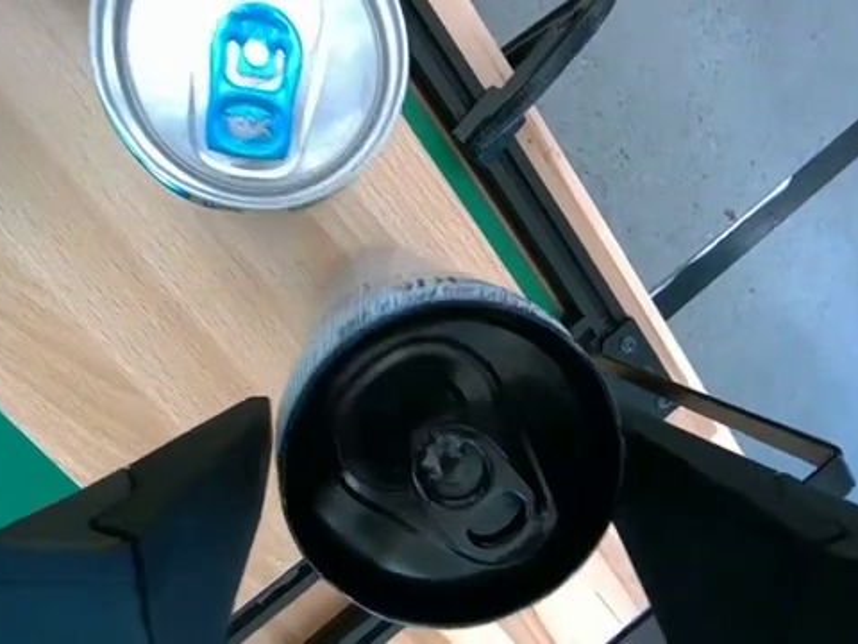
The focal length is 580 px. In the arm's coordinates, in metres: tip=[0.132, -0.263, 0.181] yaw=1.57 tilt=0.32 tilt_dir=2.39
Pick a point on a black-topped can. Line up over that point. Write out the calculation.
Black-topped can: pixel (445, 457)
Spot straight below the gripper: (436, 423)
Gap right in the picture: about -0.006 m
Gap up in the picture: about 0.002 m
Picture right, in the arm's axes = (cos(yaw), sin(yaw)) = (cos(1.57), sin(1.57)) = (0.001, 1.000)
Picture up, in the arm's axes = (-sin(yaw), cos(yaw)) = (-1.000, 0.001)
Move = gap right * picture right + gap up * picture up = -0.006 * (0.001, 1.000) + 0.002 * (-1.000, 0.001) = (-0.002, -0.006) m
Target = tip + move = (0.132, -0.263) + (-0.002, -0.006) = (0.130, -0.269) m
Length of the move = sqrt((-0.002)^2 + (-0.006)^2) = 0.006 m
Lined up before the move (within 0.02 m)? 0.006 < 0.02, so yes
